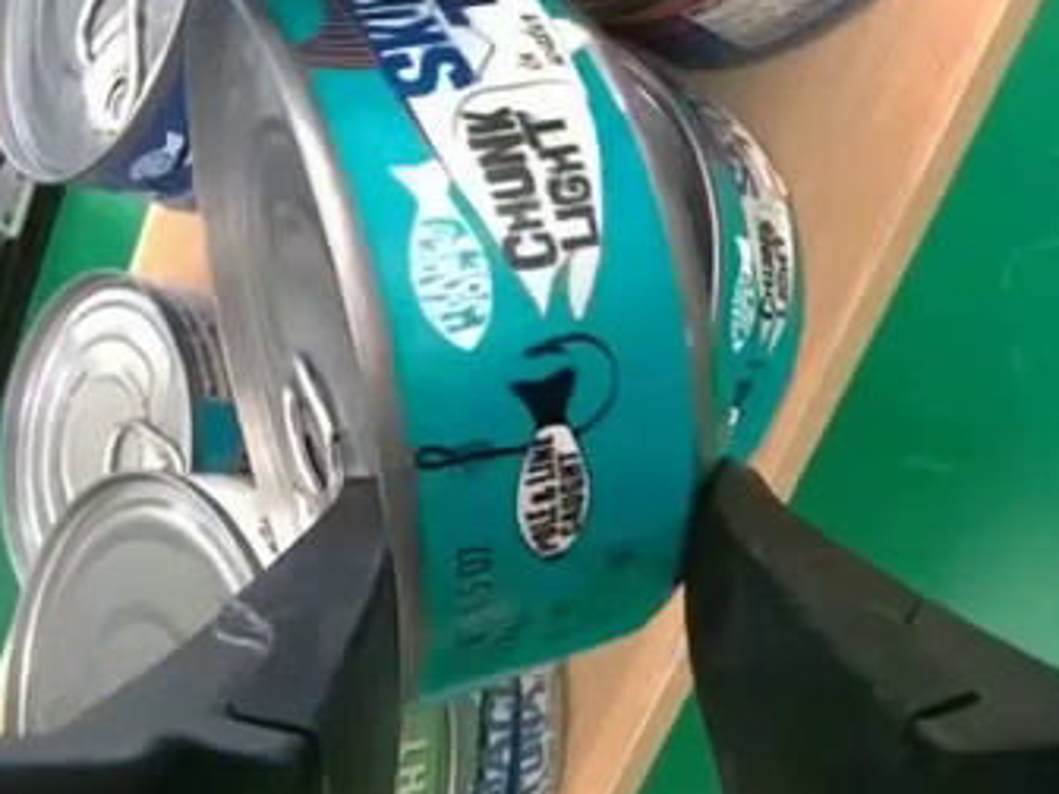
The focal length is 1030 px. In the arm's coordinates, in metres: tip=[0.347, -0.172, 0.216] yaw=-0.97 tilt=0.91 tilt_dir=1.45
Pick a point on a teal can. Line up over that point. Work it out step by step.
Teal can: at (534, 423)
Going straight down, the gripper lands at: (564, 533)
Offset right in the image: about 0.009 m, ignoring height (the point only appears left of the landing spot because of the viewpoint)
Offset up in the image: about 0.010 m
Image right, in the arm's axes = (cos(yaw), sin(yaw)) = (cos(-0.97), sin(-0.97)) = (0.565, -0.825)
Image up, in the arm's axes = (-sin(yaw), cos(yaw)) = (0.825, 0.565)
Move = offset right * image right + offset up * image up = 0.009 * (0.565, -0.825) + 0.010 * (0.825, 0.565) = (0.013, -0.002) m
Target = tip + move = (0.347, -0.172) + (0.013, -0.002) = (0.360, -0.174) m
Distance to move = sqrt(0.013^2 + (-0.002)^2) = 0.013 m
Lined up before the move (within 0.02 m)? 0.013 < 0.02, so yes
